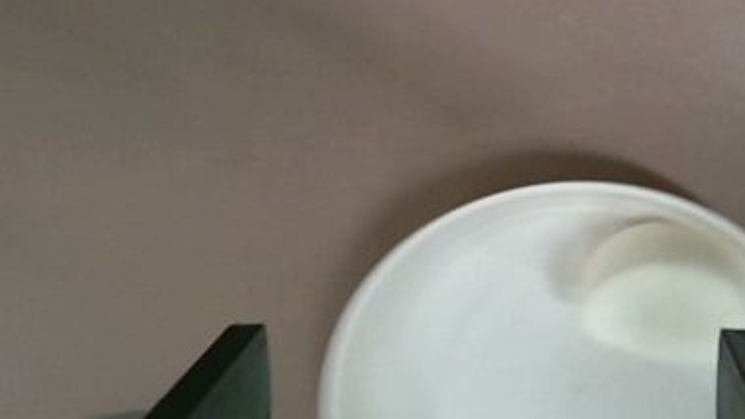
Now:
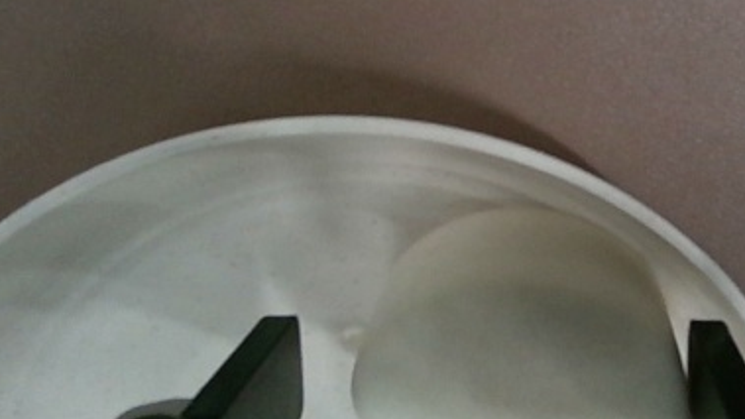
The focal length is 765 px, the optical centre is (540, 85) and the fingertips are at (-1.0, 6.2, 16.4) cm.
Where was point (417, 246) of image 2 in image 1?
[605, 246]
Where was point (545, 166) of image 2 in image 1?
[669, 202]
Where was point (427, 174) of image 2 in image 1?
[604, 206]
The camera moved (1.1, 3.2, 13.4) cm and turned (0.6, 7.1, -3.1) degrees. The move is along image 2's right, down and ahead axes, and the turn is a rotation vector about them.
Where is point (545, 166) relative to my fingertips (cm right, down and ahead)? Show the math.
Same point in image 1: (669, 202)
Lens distortion: small
With the camera's turn undone = (669, 202) rotated by (-0.6, -7.1, 3.1) degrees = (567, 213)
Shift in y = 213 - 166 = 47 px
Pixels from centre = 213 - 85 = 128 px
Depth = (focal length * move down - pixels from centre * move ahead) / shift = (765 * 3.2 - 128 * 13.4) / 47 = (2448 - 1715.2) / 47 = 732.8 / 47 = 15.6 cm
Right of the camera = (x - centre x) * depth / focal length = (545 - 540) * 15.6 / 765 = 0.1 cm
Down from the camera = (y - centre y) * depth / focal length = (166 - 85) * 15.6 / 765 = 1.7 cm
Offset = (right, down, depth) - fingertips = (0.1, 1.7, 15.6) - (-1.0, 6.2, 16.4) = (1.1, -4.5, -0.8) cm
Between the fingers? no
